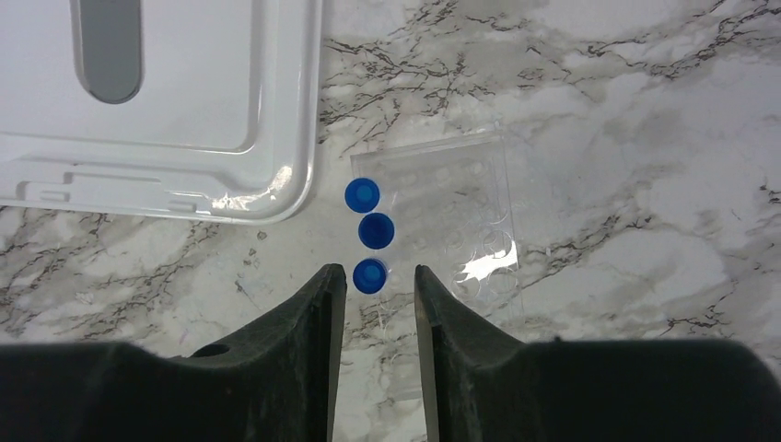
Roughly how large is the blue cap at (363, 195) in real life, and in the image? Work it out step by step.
Physical size ≈ 1.3 cm
Edge pixels: (344, 195), (379, 195)
Size in the image = 379 - 344 = 35 px
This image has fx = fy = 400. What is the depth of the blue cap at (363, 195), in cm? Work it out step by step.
Distance from the camera = focal length × physical size / size in the image = 400 × 1.3 / 35 = 14.9 cm
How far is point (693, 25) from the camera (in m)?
0.21
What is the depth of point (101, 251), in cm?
24.1
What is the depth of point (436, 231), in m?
0.23
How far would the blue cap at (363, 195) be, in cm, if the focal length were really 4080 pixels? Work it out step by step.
Distance from the camera = focal length × physical size / size in the image = 4080 × 1.3 / 35 = 151.5 cm
